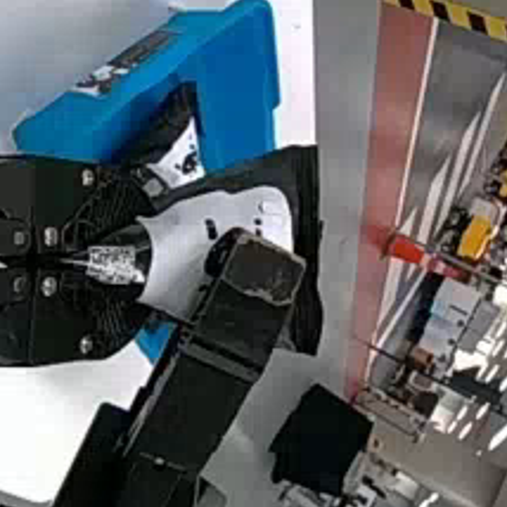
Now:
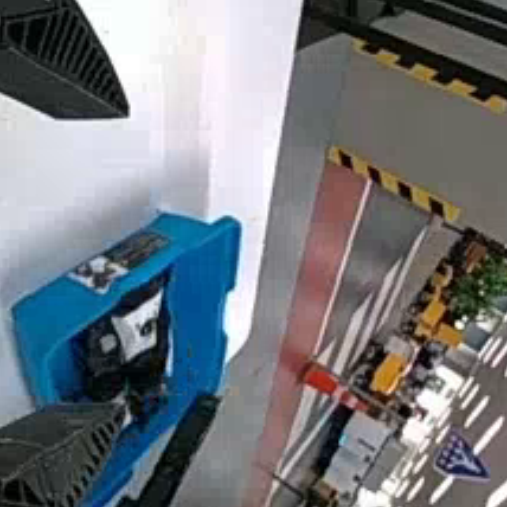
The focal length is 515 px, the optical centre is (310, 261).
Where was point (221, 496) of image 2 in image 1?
[323, 367]
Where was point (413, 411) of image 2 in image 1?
[504, 273]
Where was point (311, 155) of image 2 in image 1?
[364, 2]
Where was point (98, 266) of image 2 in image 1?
[103, 74]
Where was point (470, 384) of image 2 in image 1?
out of view
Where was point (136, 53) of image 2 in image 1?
out of view
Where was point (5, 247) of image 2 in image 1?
out of view
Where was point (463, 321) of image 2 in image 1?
out of view
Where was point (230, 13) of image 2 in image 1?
out of view
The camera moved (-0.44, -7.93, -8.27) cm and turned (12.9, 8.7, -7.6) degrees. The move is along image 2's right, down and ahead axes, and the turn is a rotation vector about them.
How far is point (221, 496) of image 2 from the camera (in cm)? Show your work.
In image 1: (323, 367)
Lens distortion: small
Without the rotation = (323, 367) rotated by (-12.9, -8.7, 7.6) degrees = (219, 493)
Disparity in y = 493 − 496 = -3 px, too small to triangulate
Depth ≈ 478.7 cm
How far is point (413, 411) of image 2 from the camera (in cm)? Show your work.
In image 1: (504, 273)
Lens distortion: small
Without the rotation = (504, 273) rotated by (-12.9, -8.7, 7.6) degrees = (413, 409)
Disparity in y = 409 − 411 = -2 px, too small to triangulate
Depth ≈ 864.9 cm
